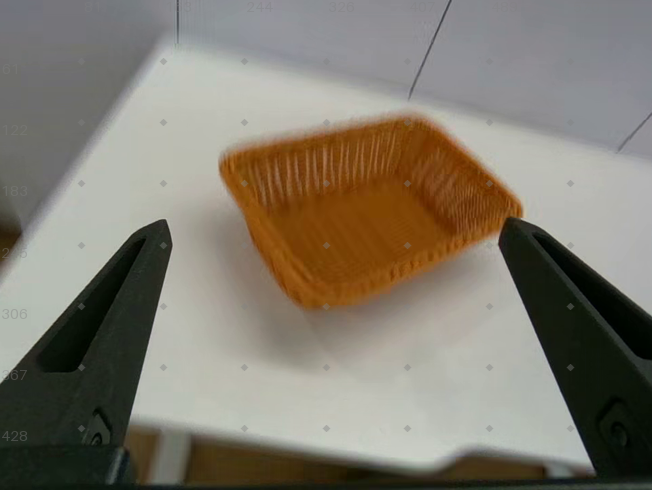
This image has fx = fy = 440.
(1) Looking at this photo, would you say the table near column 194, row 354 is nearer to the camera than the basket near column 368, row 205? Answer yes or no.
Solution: Yes
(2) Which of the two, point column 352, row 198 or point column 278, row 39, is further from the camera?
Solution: point column 278, row 39
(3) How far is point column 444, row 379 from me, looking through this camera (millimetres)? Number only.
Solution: 426
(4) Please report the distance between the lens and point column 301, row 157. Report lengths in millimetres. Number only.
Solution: 489
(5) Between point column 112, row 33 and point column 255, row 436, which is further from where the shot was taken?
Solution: point column 112, row 33
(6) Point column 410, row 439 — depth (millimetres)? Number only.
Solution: 380
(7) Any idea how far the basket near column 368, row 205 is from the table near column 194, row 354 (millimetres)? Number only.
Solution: 283
